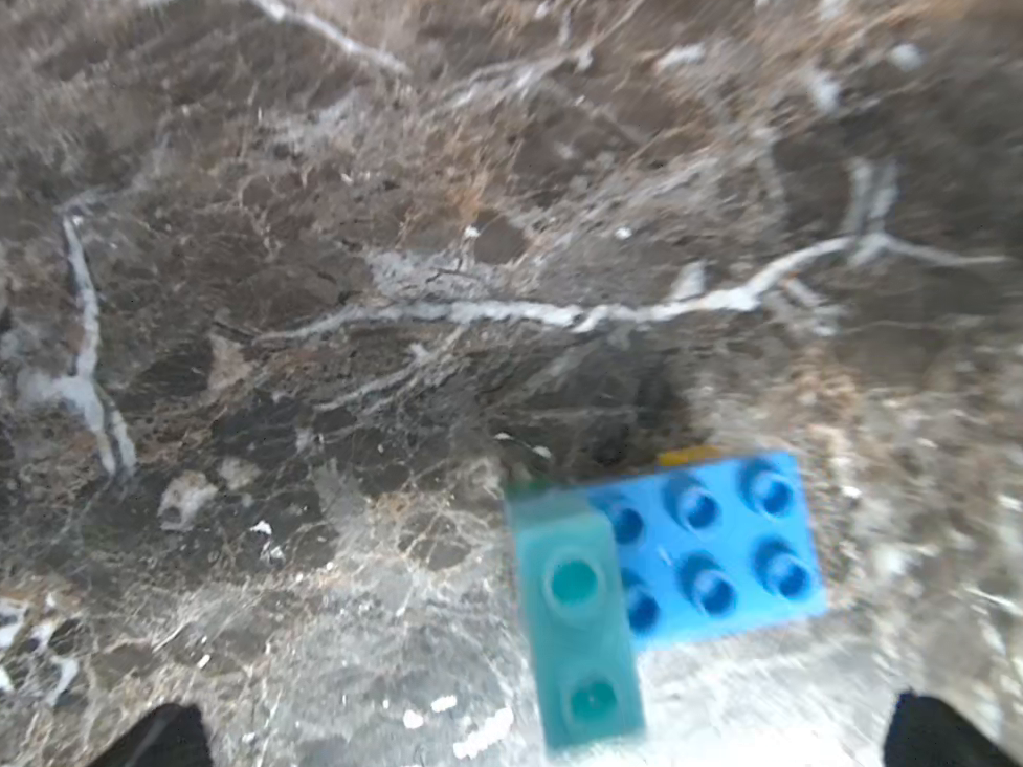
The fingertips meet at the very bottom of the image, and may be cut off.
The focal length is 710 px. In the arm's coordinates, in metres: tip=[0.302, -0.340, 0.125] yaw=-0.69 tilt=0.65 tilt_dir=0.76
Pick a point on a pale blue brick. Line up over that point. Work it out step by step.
Pale blue brick: pixel (723, 549)
Spot straight below the gripper: (532, 709)
Error right in the picture ≈ 0.043 m
Error up in the picture ≈ 0.017 m
Picture right, in the arm's axes = (cos(yaw), sin(yaw)) = (cos(-0.69), sin(-0.69)) = (0.771, -0.637)
Picture up, in the arm's axes = (-sin(yaw), cos(yaw)) = (0.637, 0.771)
Move = error right × picture right + error up × picture up = 0.043 × (0.771, -0.637) + 0.017 × (0.637, 0.771) = (0.044, -0.014) m
New position = tip + move = (0.302, -0.340) + (0.044, -0.014) = (0.346, -0.354) m
Length of the move = √(0.044² + (-0.014)²) = 0.046 m
Lined up already (within 0.02 m)? 0.046 ≥ 0.02, so no
